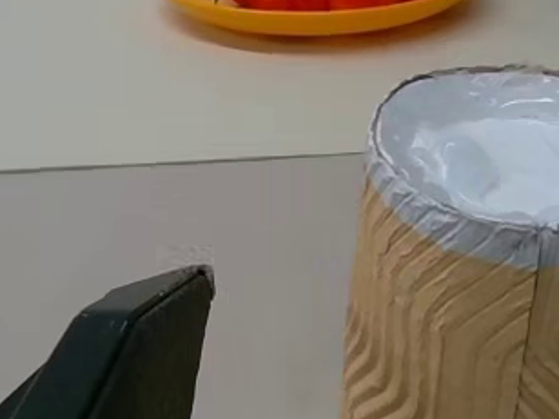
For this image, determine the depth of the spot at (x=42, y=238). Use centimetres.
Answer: That's 23.8 cm.
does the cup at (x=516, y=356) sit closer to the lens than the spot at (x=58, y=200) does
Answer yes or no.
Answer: yes
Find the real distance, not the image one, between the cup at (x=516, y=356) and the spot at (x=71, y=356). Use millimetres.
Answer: I get 60 mm.
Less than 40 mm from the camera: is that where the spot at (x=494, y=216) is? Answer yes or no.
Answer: no
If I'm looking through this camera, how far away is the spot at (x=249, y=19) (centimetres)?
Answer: The camera is 36.3 cm from the spot at (x=249, y=19).
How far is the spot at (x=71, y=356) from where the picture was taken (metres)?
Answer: The camera is 0.074 m from the spot at (x=71, y=356).
